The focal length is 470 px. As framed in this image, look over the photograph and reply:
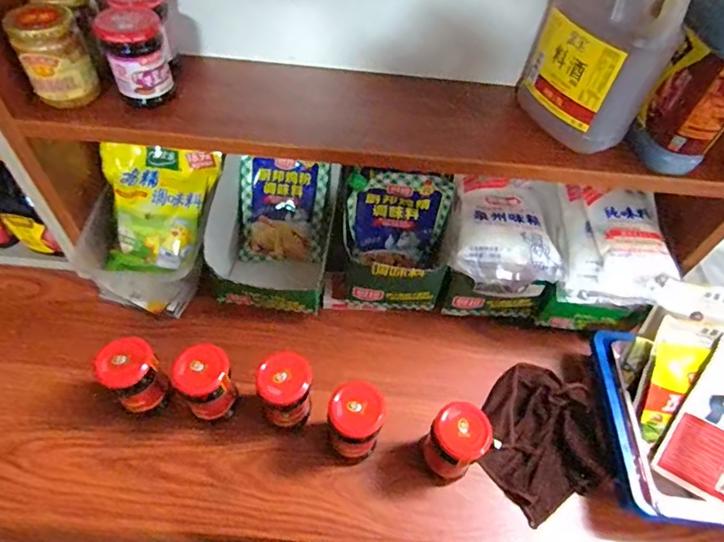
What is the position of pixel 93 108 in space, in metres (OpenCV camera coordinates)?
(-0.313, -0.190, 0.549)

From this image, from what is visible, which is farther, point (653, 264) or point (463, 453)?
point (653, 264)

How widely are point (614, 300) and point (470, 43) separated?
402 mm

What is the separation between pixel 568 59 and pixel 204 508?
2.257 feet

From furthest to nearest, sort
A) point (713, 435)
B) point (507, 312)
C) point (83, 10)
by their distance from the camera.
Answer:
point (507, 312)
point (713, 435)
point (83, 10)

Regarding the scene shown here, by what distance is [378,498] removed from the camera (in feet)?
1.93

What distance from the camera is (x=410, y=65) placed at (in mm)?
684

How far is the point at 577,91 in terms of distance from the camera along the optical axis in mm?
529

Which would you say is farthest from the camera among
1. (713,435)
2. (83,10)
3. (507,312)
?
(507,312)

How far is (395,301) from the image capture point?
72.5 cm

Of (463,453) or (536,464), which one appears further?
(536,464)

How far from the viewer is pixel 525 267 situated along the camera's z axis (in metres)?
0.64

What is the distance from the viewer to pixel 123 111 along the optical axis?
55.0 cm

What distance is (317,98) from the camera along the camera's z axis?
2.100 feet

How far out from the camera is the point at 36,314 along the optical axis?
733 millimetres

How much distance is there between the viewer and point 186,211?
69.9cm

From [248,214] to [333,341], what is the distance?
24.5cm

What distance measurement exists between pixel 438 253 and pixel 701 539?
1.635 feet

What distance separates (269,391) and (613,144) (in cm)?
50.7

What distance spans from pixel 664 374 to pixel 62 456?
30.78 inches

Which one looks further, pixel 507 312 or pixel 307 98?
pixel 507 312

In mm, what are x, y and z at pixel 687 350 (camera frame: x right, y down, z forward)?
(422, 103, 613)

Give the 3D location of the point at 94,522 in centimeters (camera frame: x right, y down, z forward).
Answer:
(-33.4, 31.4, 58.9)
